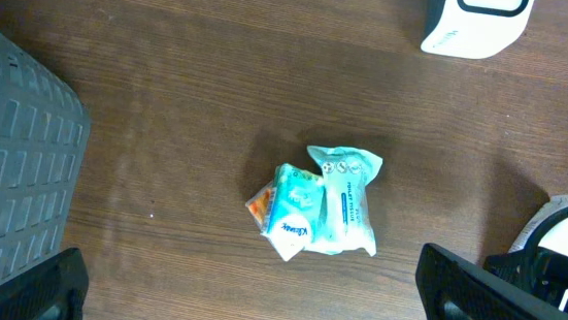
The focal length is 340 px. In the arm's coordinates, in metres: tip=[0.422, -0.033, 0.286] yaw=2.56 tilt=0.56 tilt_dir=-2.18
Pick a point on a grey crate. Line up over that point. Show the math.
Grey crate: pixel (7, 123)
Spot straight below the gripper: (246, 203)
Offset right in the picture ≈ -0.167 m
Offset up in the picture ≈ 0.061 m
Picture right, in the arm's axes = (cos(yaw), sin(yaw)) = (cos(2.56), sin(2.56)) = (-0.836, 0.549)
Picture up, in the arm's axes = (-sin(yaw), cos(yaw)) = (-0.549, -0.836)
Move = offset right × picture right + offset up × picture up = -0.167 × (-0.836, 0.549) + 0.061 × (-0.549, -0.836) = (0.106, -0.143) m
New position = tip + move = (0.422, -0.033) + (0.106, -0.143) = (0.528, -0.176) m
Distance to move = √(0.106² + (-0.143)²) = 0.178 m
Lined up before the move (within 0.02 m)? 0.178 ≥ 0.02, so no
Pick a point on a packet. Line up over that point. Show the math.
Packet: pixel (351, 165)
Spot straight below the gripper: (246, 203)
Offset right in the picture ≈ 0.108 m
Offset up in the picture ≈ 0.043 m
Picture right, in the arm's axes = (cos(yaw), sin(yaw)) = (cos(2.56), sin(2.56)) = (-0.836, 0.549)
Picture up, in the arm's axes = (-sin(yaw), cos(yaw)) = (-0.549, -0.836)
Move = offset right × picture right + offset up × picture up = 0.108 × (-0.836, 0.549) + 0.043 × (-0.549, -0.836) = (-0.114, 0.023) m
New position = tip + move = (0.422, -0.033) + (-0.114, 0.023) = (0.308, -0.010) m
Distance to move = √((-0.114)² + 0.023²) = 0.116 m
Lined up before the move (within 0.02 m)? 0.116 ≥ 0.02, so no
